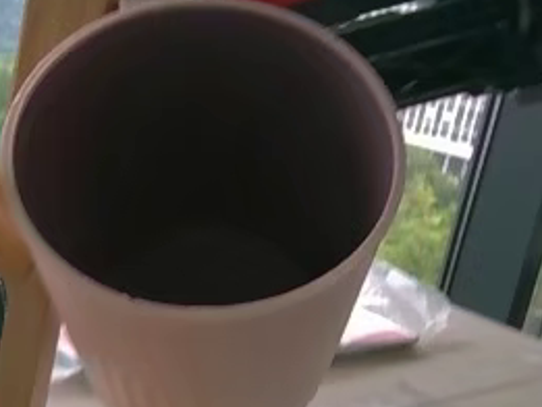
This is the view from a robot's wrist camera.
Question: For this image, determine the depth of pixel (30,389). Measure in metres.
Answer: Around 0.224 metres.

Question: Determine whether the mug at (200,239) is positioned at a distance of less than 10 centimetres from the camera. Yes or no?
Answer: No.

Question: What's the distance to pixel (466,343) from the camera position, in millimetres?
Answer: Around 664 millimetres.

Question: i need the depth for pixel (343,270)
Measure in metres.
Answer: Around 0.138 metres.

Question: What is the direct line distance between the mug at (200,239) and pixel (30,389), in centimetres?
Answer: Around 6.7 centimetres.

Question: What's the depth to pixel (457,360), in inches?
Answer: Around 24.2 inches.

